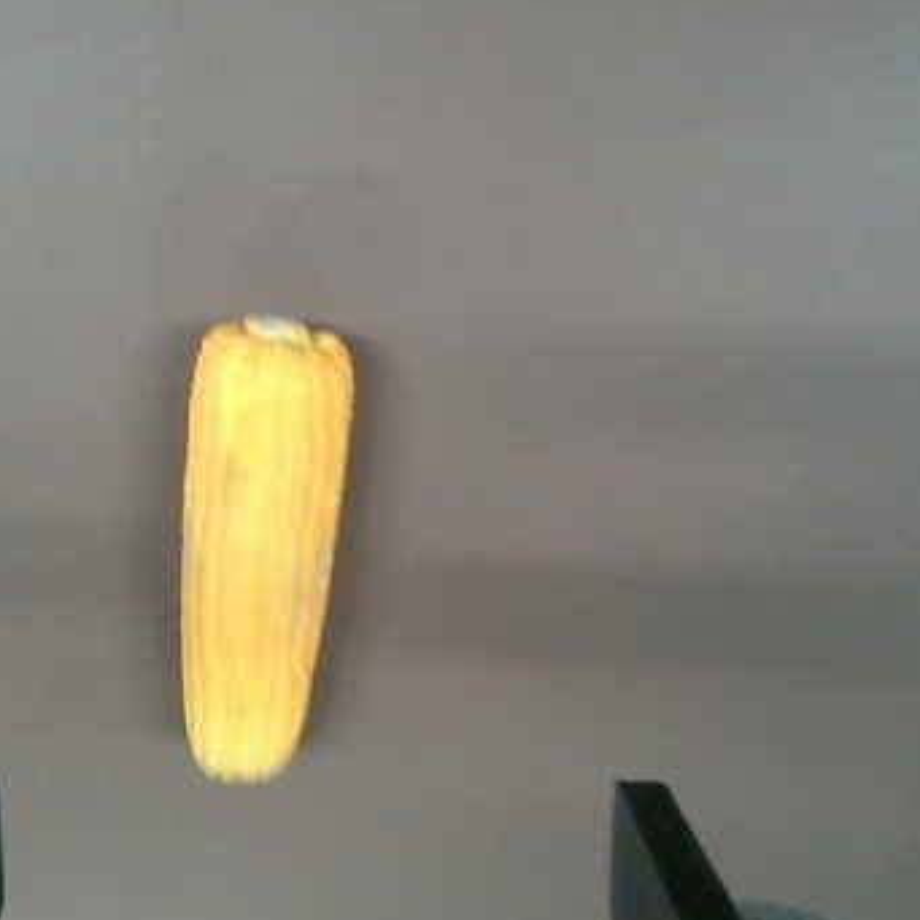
[request] Project the fingertip-to-corn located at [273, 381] vector onto the approach axis: how long is it? Give it in mm. Tell me briefly.
[reply] 160 millimetres.
[request] Find the gripper displacement, left-right and up-down in the camera view, that aligns it with the corn. Give it in mm. Tell me briefly.
[reply] Go 21 millimetres to the left and 55 millimetres up.
